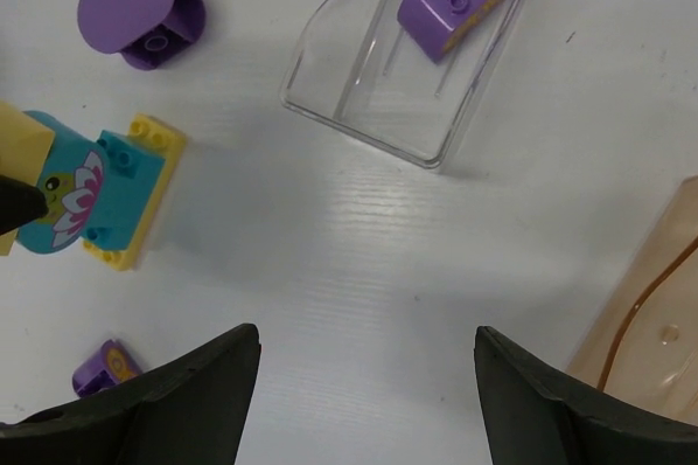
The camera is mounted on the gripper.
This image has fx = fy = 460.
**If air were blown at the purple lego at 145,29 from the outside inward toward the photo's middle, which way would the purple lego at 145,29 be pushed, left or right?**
Right

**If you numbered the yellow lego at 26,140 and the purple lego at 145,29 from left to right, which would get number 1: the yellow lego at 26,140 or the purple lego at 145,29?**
The yellow lego

